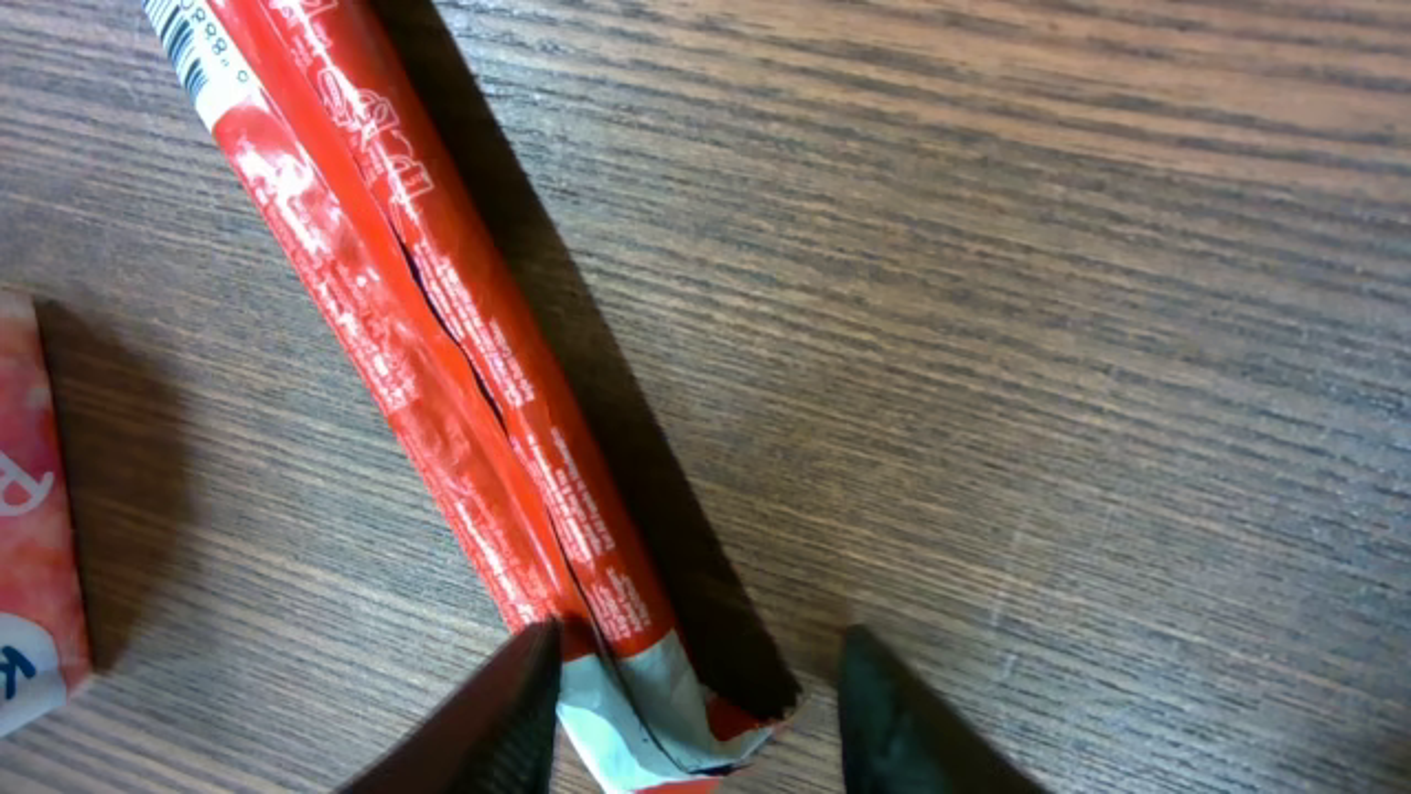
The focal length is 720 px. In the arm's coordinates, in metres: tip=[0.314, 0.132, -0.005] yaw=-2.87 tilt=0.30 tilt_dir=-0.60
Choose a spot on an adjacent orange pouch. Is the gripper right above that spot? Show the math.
Adjacent orange pouch: pixel (287, 65)
Going straight down, the gripper lands at: (697, 658)
Offset right in the picture ≈ -0.050 m
Offset up in the picture ≈ 0.075 m
Picture right, in the arm's axes = (cos(yaw), sin(yaw)) = (cos(-2.87), sin(-2.87)) = (-0.963, -0.268)
Picture up, in the arm's axes = (-sin(yaw), cos(yaw)) = (0.268, -0.963)
Move = offset right * picture right + offset up * picture up = -0.050 * (-0.963, -0.268) + 0.075 * (0.268, -0.963) = (0.068, -0.059) m
Target = tip + move = (0.314, 0.132) + (0.068, -0.059) = (0.382, 0.073) m
Length of the move = sqrt(0.068^2 + (-0.059)^2) = 0.090 m
Lined up (within 0.02 m)? 0.090 >= 0.02, so no
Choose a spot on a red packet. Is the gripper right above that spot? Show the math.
Red packet: pixel (47, 669)
Going straight down, the gripper lands at: (697, 658)
Offset right in the picture ≈ -0.115 m
Offset up in the picture ≈ -0.019 m
Picture right, in the arm's axes = (cos(yaw), sin(yaw)) = (cos(-2.87), sin(-2.87)) = (-0.963, -0.268)
Picture up, in the arm's axes = (-sin(yaw), cos(yaw)) = (0.268, -0.963)
Move = offset right * picture right + offset up * picture up = -0.115 * (-0.963, -0.268) + (-0.019) * (0.268, -0.963) = (0.106, 0.049) m
Target = tip + move = (0.314, 0.132) + (0.106, 0.049) = (0.420, 0.181) m
Length of the move = sqrt(0.106^2 + 0.049^2) = 0.117 m
Lined up (within 0.02 m)? 0.117 >= 0.02, so no
